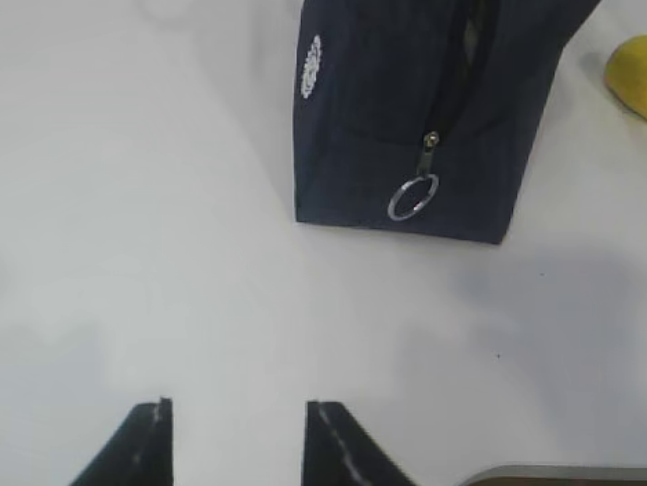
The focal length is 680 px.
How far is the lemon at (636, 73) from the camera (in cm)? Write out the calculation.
True span ~ 4.3 cm
Edges: (636, 36), (636, 112)
Span in the image = 112 - 36 = 76 px
Depth = focal length * true span / span in the image = 680 * 4.3 / 76 = 38.5 cm
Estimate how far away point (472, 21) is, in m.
0.229
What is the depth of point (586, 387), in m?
0.298
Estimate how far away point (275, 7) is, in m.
0.434
